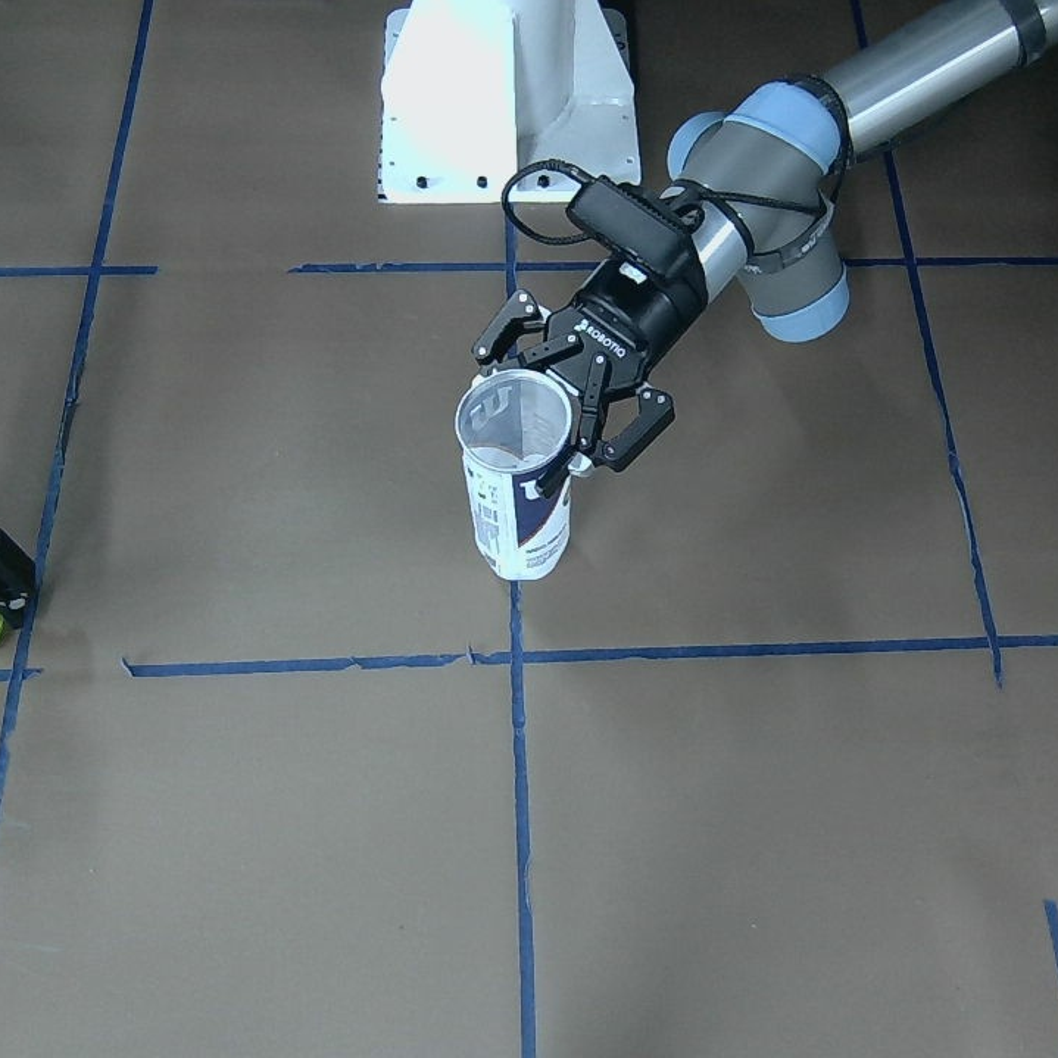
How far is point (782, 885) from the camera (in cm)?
77.1
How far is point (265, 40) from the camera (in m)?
1.11
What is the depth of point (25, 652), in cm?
81.9
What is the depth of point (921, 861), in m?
0.78
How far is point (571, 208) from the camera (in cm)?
64.1
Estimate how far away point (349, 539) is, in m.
0.88
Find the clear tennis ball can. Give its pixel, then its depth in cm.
(512, 423), 74.1 cm
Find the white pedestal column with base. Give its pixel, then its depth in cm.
(477, 93), 100.4 cm
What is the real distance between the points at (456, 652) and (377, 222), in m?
0.46
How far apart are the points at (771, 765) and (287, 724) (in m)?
0.39
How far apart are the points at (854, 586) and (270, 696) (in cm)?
49.6
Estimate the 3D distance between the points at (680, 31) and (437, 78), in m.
0.29
